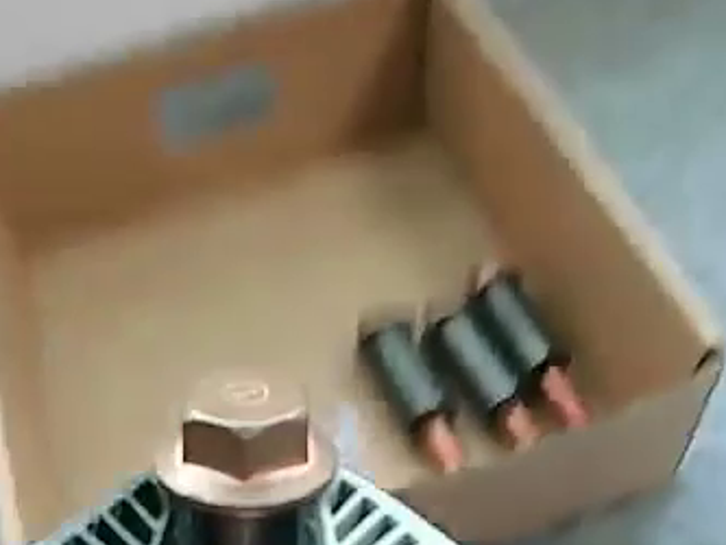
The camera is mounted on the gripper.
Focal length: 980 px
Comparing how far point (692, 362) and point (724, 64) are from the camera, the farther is point (724, 64).
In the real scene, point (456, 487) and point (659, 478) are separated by 0.082 meters, point to point.
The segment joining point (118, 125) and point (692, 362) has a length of 0.218 meters.
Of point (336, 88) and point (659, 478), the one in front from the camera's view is point (659, 478).
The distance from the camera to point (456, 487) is 0.245 meters.
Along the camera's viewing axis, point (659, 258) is 0.272 meters out.
